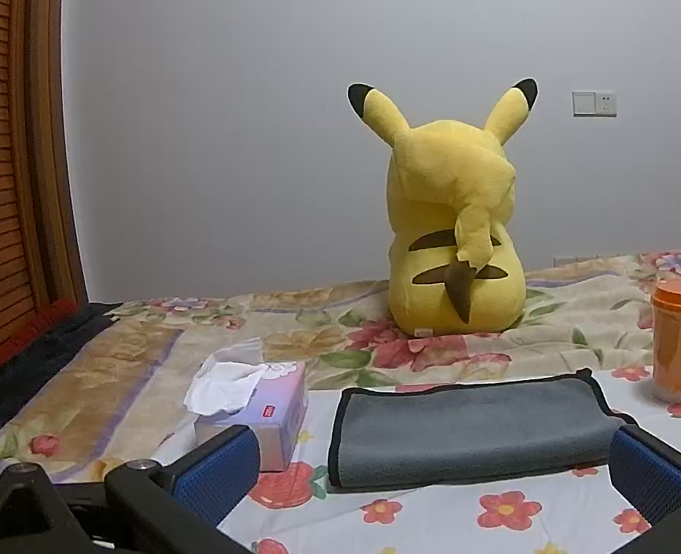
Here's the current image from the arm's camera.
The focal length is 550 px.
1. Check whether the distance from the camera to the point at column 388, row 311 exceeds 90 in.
no
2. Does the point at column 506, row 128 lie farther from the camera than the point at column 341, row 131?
no
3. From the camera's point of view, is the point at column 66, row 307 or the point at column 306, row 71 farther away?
the point at column 306, row 71
